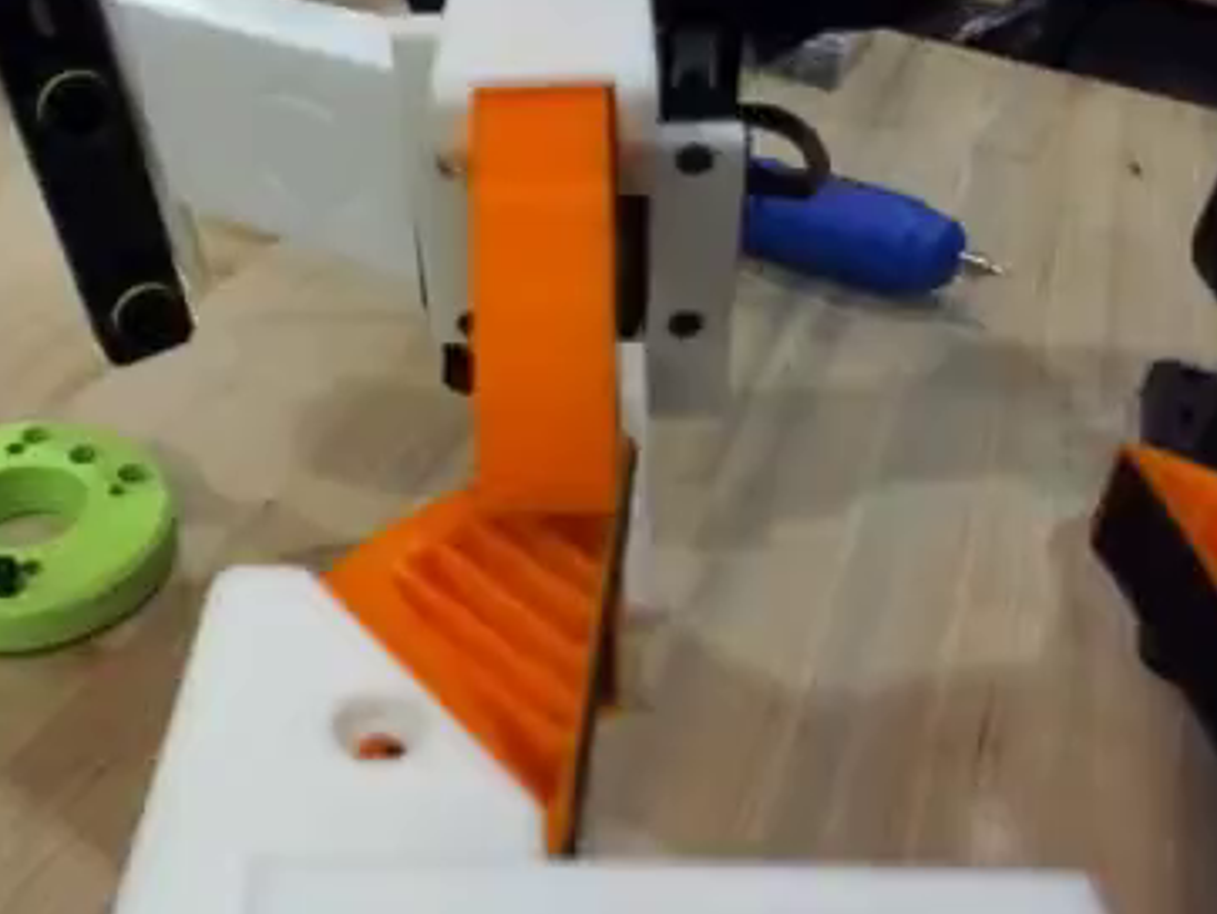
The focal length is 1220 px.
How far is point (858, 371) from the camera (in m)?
0.53
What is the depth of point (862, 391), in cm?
51.5
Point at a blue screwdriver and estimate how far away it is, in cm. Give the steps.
Pixel: (865, 236)
Opposite edges: (859, 290), (889, 190)
Size in the image = sqrt((889 - 859)**2 + (290 - 190)**2) = 104 px
True size ~ 4.7 cm
Distance from the camera = focal length * true size / size in the image = 1220 * 4.7 / 104 = 55.1 cm
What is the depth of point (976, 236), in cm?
64.2
